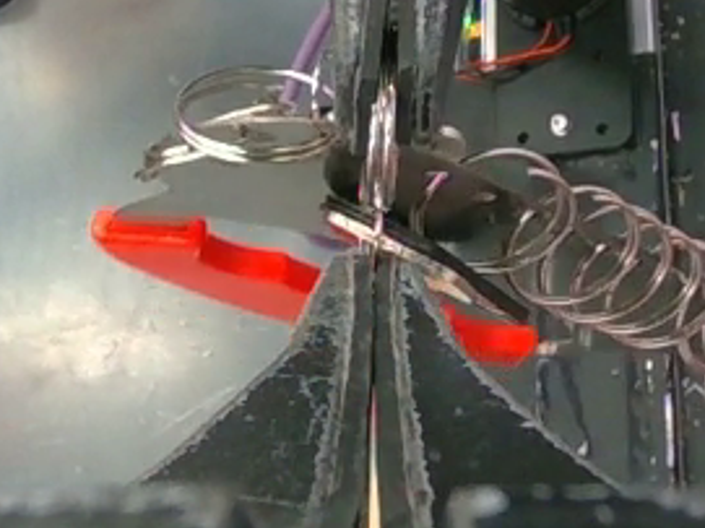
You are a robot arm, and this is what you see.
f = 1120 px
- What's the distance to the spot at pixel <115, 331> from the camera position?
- Roughly 65.0 centimeters from the viewpoint.
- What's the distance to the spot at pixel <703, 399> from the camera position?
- Roughly 50.3 centimeters from the viewpoint.
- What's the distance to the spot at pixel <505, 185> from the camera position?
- Roughly 15.3 centimeters from the viewpoint.
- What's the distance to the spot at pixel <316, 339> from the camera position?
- Roughly 11.5 centimeters from the viewpoint.
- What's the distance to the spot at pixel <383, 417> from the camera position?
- Roughly 9.6 centimeters from the viewpoint.
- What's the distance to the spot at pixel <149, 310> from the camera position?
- Roughly 64.2 centimeters from the viewpoint.
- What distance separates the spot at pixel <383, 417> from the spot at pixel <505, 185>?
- Roughly 6.4 centimeters.
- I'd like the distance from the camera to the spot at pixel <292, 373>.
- Roughly 10.5 centimeters.
